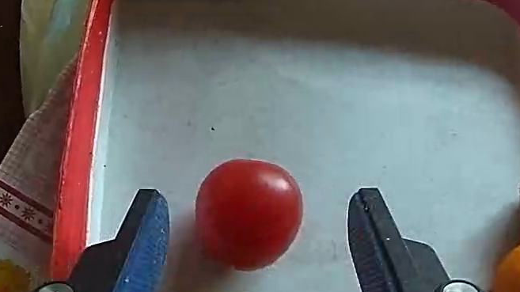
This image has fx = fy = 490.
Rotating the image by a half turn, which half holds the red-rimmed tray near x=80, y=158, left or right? Right.
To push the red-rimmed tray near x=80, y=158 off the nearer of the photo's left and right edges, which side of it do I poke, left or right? Right.
